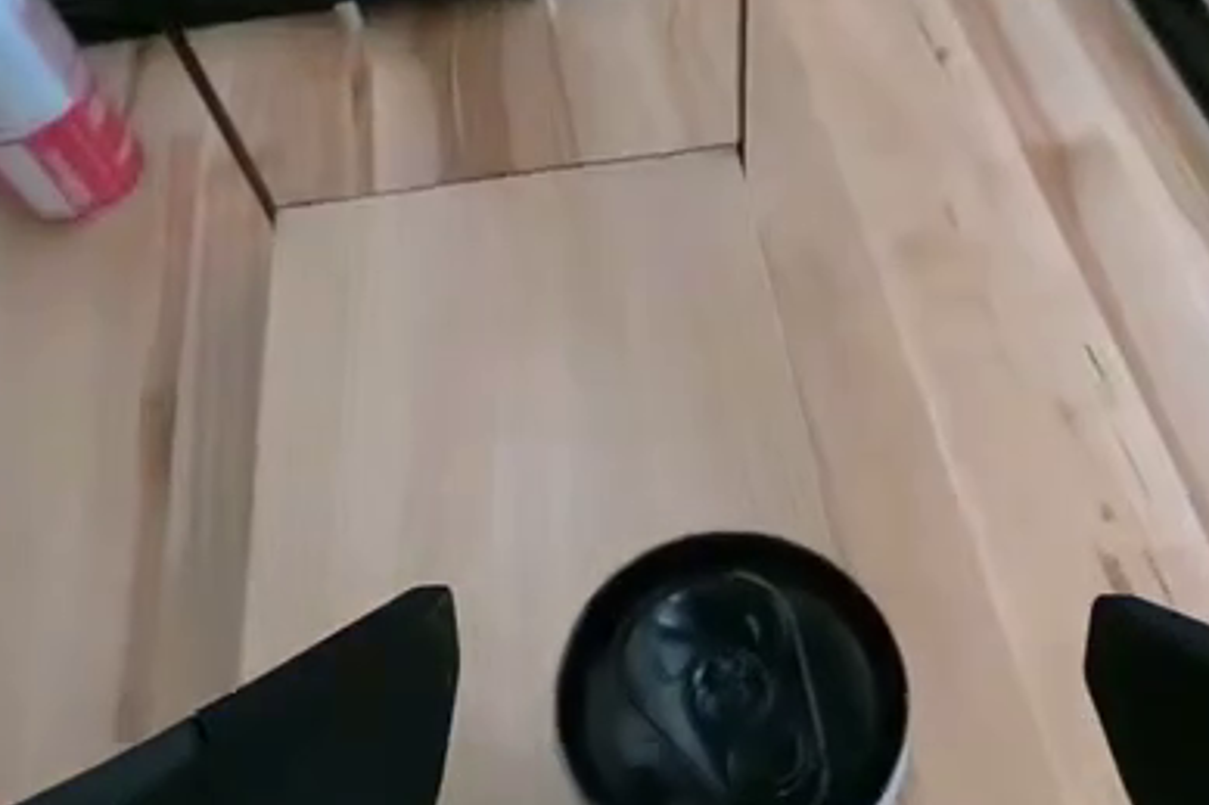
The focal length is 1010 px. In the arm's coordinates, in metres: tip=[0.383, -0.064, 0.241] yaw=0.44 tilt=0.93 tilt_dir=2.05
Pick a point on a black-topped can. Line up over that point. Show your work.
Black-topped can: at (735, 700)
Going straight down, the gripper lands at: (788, 759)
Offset right in the image ≈ -0.008 m
Offset up in the image ≈ 0.008 m
Image right, in the arm's axes = (cos(yaw), sin(yaw)) = (cos(0.44), sin(0.44)) = (0.905, 0.426)
Image up, in the arm's axes = (-sin(yaw), cos(yaw)) = (-0.426, 0.905)
Move = offset right × image right + offset up × image up = -0.008 × (0.905, 0.426) + 0.008 × (-0.426, 0.905) = (-0.011, 0.004) m
Target = tip + move = (0.383, -0.064) + (-0.011, 0.004) = (0.372, -0.060) m
Distance to move = √((-0.011)² + 0.004²) = 0.012 m
Lined up already (within 0.02 m)? 0.012 < 0.02, so yes
